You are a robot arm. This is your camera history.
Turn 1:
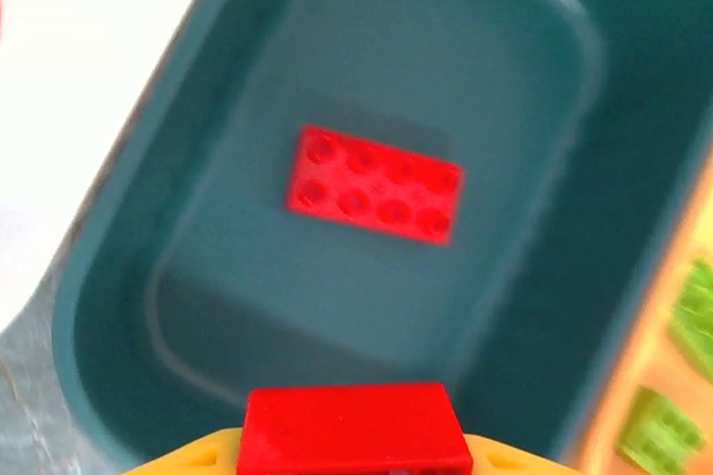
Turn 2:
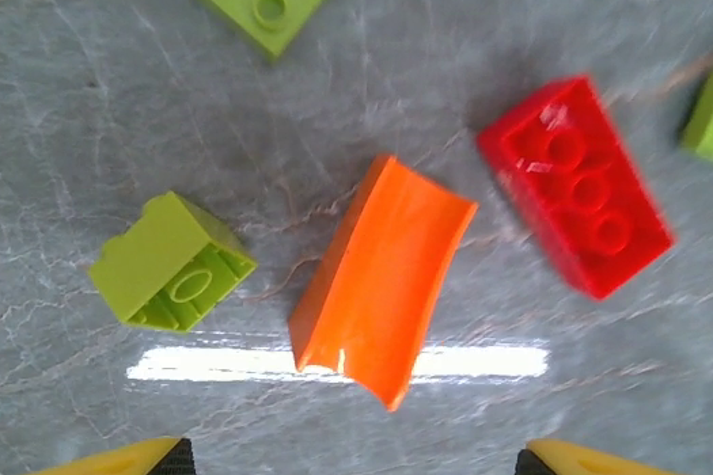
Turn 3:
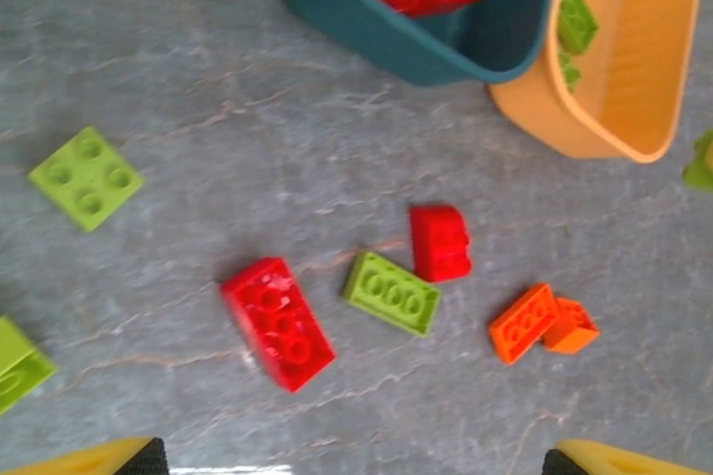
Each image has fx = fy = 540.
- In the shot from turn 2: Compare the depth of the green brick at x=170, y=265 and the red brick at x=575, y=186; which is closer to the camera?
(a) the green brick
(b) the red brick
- (a)
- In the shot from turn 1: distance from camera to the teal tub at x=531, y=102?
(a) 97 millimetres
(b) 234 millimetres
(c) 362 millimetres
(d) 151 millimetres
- (b)
